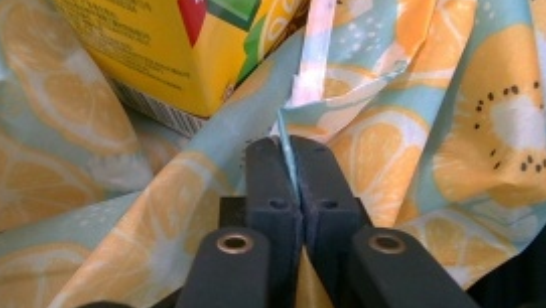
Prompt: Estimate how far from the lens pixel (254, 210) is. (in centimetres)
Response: 7.7 centimetres.

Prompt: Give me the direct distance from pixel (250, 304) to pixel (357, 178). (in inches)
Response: 2.1 inches.

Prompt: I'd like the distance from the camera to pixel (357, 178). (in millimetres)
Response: 104 millimetres.

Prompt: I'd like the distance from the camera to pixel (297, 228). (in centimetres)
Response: 7.9 centimetres.

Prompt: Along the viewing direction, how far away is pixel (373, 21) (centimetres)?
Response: 10.4 centimetres.

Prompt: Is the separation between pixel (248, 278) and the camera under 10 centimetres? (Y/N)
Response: Y.

